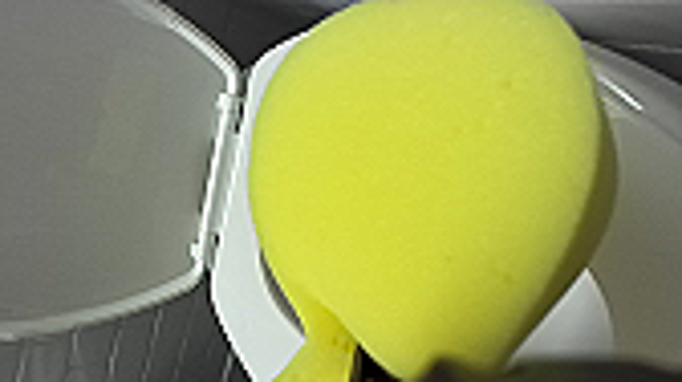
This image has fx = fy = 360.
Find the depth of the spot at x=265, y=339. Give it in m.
0.369 meters
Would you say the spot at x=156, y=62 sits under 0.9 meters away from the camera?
Yes
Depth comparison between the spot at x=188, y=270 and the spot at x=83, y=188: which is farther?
The spot at x=188, y=270
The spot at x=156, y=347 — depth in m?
0.829 meters
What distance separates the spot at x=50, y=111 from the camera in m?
0.333 meters
